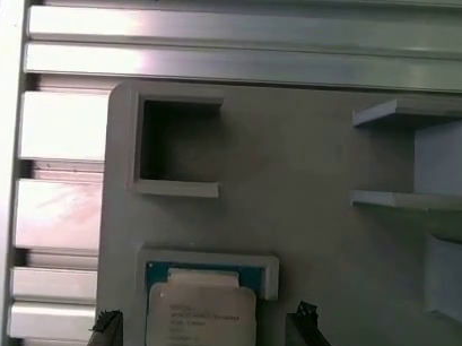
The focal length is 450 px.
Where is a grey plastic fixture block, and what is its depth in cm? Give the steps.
Position in the image: (447, 133)
Edge pixels: (418, 208), (420, 99)
Apparent span = √((420 − 418)² + (208 − 99)²) = 109 px
Physical span ≈ 3.8 cm
Distance from the camera = focal length × physical span / apparent span = 450 × 3.8 / 109 = 15.7 cm
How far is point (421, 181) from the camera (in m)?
0.187
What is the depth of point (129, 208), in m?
0.196
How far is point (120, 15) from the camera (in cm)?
20.7
